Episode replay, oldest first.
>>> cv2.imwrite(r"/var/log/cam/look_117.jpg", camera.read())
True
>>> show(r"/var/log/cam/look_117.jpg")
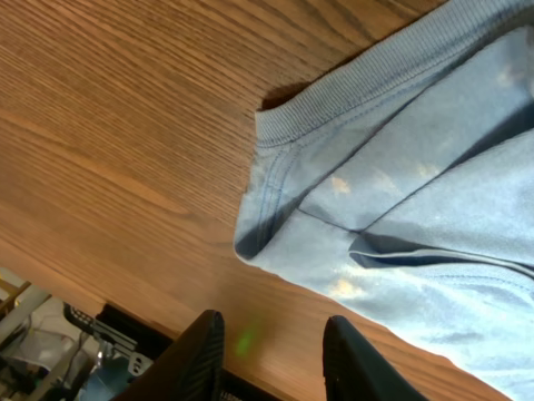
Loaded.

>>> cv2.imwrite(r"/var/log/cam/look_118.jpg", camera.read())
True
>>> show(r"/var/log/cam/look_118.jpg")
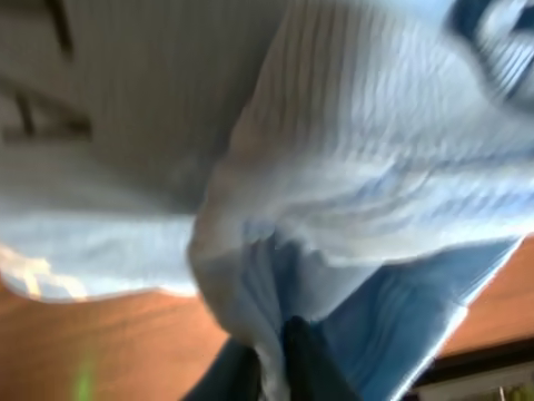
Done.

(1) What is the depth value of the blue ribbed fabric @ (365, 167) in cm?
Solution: Approx. 6.3 cm.
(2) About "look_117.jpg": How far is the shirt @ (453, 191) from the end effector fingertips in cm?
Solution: Approx. 11.7 cm.
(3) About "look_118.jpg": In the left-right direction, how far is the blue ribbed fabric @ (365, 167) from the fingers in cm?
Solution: Right 1.7 cm.
